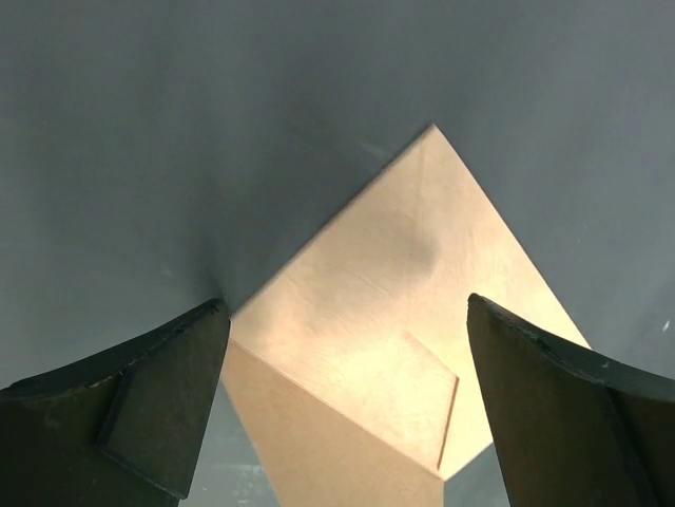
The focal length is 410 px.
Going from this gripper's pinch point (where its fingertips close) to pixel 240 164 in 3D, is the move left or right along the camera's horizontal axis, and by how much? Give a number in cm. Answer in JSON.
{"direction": "left", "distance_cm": 3.4}

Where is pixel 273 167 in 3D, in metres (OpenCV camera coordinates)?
(-0.023, -0.029, 0.136)

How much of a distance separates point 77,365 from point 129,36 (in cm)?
8.6

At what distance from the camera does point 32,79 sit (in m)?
0.109

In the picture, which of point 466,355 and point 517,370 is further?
point 466,355

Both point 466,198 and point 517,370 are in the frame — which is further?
point 466,198

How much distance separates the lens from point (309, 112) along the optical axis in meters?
0.132

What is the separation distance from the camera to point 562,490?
8.3 centimetres

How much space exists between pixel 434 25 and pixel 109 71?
0.322 feet

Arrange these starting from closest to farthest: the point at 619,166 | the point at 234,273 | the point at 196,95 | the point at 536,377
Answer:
1. the point at 536,377
2. the point at 196,95
3. the point at 234,273
4. the point at 619,166

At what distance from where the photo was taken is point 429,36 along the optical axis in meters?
0.132

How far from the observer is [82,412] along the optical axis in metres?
0.069

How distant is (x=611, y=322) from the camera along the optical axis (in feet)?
0.710

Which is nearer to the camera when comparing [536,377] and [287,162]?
[536,377]

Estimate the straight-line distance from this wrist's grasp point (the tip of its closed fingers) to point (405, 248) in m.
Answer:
0.035

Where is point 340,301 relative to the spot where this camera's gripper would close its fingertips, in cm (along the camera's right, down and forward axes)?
(-0.2, 0.0, 1.5)

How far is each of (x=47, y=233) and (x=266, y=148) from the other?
2.84 inches

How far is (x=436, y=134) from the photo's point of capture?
0.146m

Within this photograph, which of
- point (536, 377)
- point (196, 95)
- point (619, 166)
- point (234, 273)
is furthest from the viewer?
point (619, 166)

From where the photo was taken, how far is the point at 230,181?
13.4 centimetres

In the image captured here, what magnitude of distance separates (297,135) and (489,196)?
80 millimetres

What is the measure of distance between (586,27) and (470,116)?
0.052 meters

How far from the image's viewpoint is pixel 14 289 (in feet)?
0.426

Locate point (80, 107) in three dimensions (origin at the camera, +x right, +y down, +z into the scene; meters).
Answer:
(-0.074, -0.041, 0.115)

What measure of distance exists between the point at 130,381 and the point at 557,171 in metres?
0.166

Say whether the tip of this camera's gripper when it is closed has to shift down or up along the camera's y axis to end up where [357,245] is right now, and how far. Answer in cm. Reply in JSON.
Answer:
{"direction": "up", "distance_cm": 2.2}

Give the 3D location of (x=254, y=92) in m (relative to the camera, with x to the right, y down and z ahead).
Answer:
(-0.027, -0.049, 0.125)
